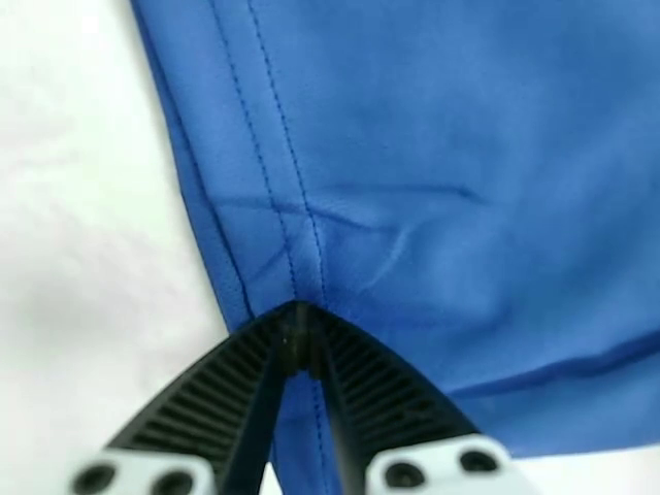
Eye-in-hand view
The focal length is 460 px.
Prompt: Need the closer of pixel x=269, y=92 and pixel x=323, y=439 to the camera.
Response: pixel x=269, y=92

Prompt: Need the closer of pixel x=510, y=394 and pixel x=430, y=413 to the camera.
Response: pixel x=430, y=413

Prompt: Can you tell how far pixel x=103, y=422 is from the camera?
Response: ~13.7 cm

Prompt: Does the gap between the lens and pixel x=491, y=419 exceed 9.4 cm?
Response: yes

